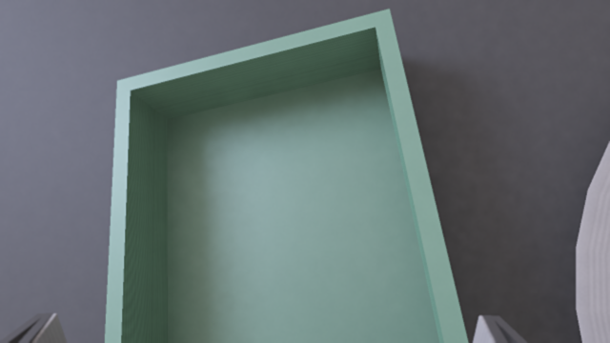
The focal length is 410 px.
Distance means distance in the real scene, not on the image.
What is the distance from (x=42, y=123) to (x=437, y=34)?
0.724ft

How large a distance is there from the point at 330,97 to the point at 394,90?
0.046 meters

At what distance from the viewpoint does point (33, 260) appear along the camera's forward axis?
209 millimetres

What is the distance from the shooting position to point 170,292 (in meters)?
0.183

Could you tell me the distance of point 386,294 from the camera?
0.526ft

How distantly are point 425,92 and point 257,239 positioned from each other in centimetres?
9.9

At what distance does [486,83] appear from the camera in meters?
0.181

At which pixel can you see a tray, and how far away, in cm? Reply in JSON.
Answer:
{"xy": [277, 199], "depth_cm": 18.4}

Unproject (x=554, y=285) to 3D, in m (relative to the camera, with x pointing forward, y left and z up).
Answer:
(0.150, -0.091, -0.041)

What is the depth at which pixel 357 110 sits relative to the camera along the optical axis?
188mm

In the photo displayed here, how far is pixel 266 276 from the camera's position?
174 millimetres

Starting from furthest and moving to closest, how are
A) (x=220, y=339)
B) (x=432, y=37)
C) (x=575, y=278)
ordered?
(x=432, y=37) > (x=220, y=339) > (x=575, y=278)

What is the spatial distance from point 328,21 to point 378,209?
10.2 cm

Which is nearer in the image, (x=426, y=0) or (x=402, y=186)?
(x=402, y=186)

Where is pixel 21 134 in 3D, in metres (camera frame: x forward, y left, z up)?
(0.239, 0.164, 0.021)

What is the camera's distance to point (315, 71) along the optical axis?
18.8cm

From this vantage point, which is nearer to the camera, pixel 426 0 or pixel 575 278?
pixel 575 278

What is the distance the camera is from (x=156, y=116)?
20.3 cm
